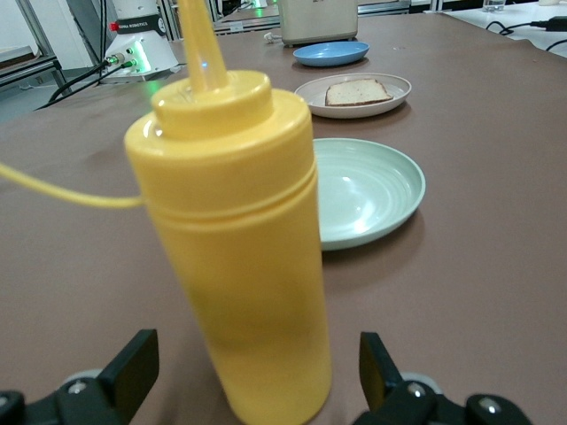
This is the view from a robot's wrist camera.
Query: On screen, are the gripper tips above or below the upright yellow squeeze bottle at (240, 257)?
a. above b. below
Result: b. below
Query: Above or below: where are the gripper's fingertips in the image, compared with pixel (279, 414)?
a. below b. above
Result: b. above
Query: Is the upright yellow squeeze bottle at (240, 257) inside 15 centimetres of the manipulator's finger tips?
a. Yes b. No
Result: a. Yes
